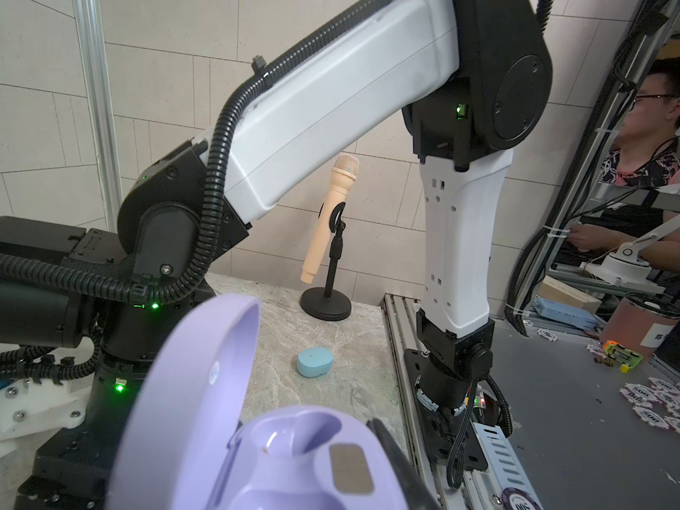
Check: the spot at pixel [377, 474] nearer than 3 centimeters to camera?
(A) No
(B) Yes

(A)

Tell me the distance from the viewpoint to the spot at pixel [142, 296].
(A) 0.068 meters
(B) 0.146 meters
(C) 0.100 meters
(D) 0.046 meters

(B)

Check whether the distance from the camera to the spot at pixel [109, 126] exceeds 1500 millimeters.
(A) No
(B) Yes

(A)

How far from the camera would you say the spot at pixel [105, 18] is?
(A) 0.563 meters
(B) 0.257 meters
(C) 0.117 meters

(A)

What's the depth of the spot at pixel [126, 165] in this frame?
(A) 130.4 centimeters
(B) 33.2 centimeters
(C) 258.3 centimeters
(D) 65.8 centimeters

(D)

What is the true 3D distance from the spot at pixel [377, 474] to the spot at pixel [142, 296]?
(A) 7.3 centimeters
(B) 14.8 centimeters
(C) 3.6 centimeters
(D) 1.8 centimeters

(B)

